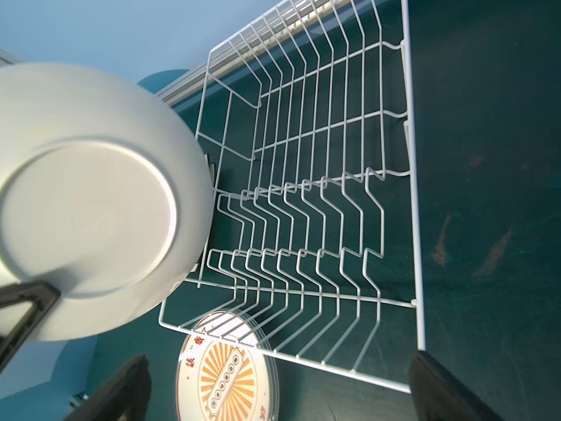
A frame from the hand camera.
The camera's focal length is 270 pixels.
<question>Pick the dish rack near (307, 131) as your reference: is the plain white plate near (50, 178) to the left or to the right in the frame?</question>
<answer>Left.</answer>
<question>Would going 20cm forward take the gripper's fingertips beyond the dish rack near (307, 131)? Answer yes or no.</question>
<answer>No.</answer>
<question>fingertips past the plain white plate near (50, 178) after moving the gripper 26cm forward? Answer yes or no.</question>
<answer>Yes.</answer>
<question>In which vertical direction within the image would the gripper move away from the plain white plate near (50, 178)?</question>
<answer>Down.</answer>
